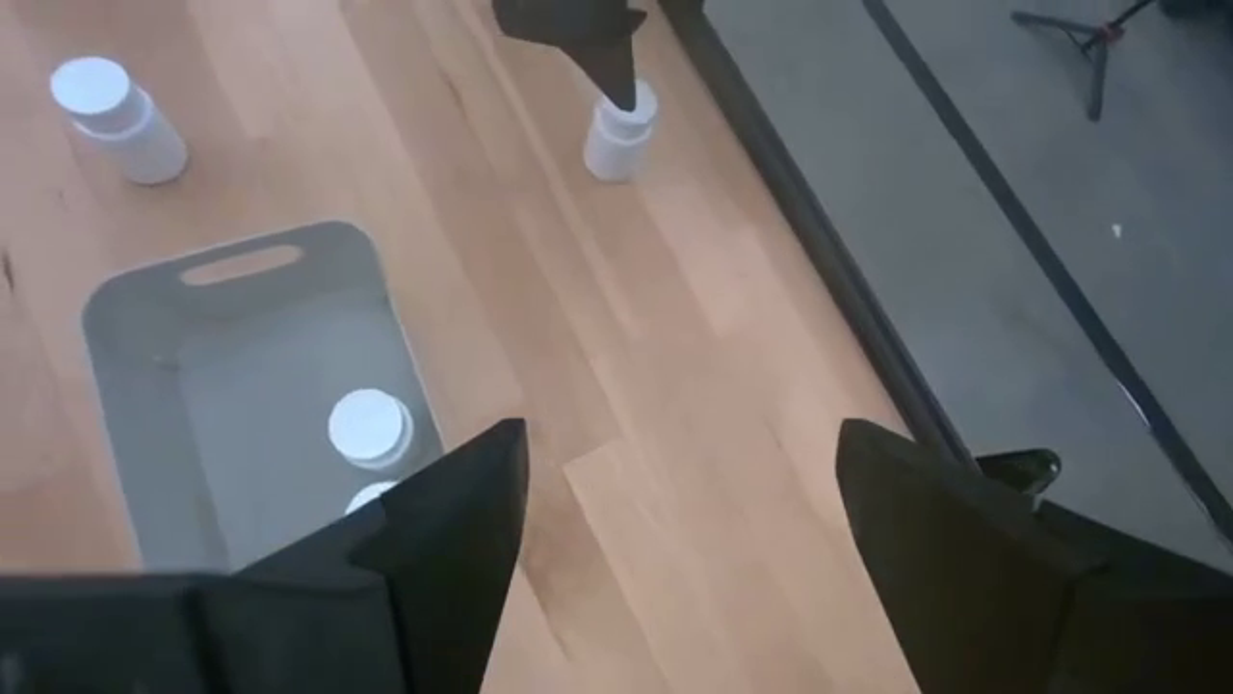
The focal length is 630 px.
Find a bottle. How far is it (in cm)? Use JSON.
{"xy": [112, 112], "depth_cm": 33.6}
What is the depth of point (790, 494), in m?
0.436
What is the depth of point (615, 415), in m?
0.424
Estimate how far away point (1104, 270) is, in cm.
172.5
